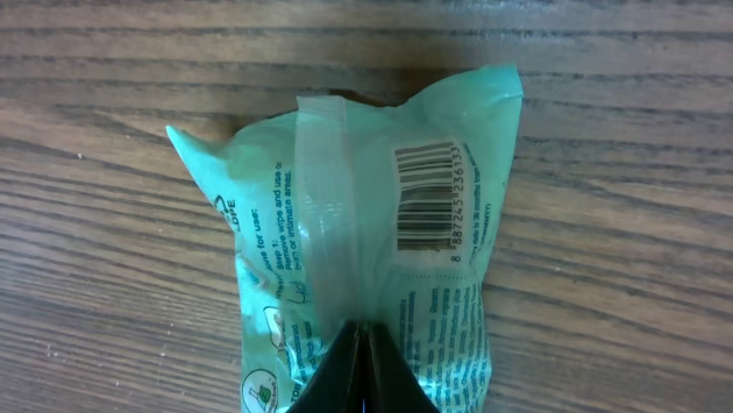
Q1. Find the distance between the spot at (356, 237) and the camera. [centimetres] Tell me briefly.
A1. Looks like 8.8 cm.

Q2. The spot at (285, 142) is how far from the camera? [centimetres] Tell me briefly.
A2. 9.2 cm from the camera.

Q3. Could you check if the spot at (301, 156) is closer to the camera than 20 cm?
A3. Yes

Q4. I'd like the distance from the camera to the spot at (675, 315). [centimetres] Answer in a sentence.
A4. The depth is 11.0 cm.

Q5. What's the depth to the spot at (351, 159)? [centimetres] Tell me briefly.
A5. Looks like 8.7 cm.

